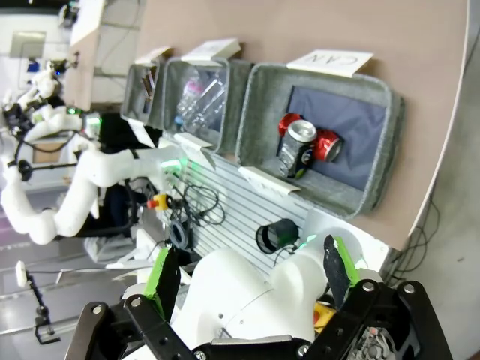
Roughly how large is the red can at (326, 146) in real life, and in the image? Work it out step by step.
Actual span ≈ 6.0 cm
Edges: (321, 161), (332, 131)
Span in pixels = √((332 - 321)² + (161 - 131)²) = 32 px
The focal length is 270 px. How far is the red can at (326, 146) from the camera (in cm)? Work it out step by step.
Distance = focal length · actual span / span in pixels = 270 · 6.0 / 32 = 50.6 cm
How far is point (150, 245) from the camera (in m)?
1.220
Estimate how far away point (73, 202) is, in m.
0.908
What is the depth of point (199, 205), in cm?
109.1
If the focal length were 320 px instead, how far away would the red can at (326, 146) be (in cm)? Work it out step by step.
Distance = focal length · actual span / span in pixels = 320 · 6.0 / 32 = 60.0 cm
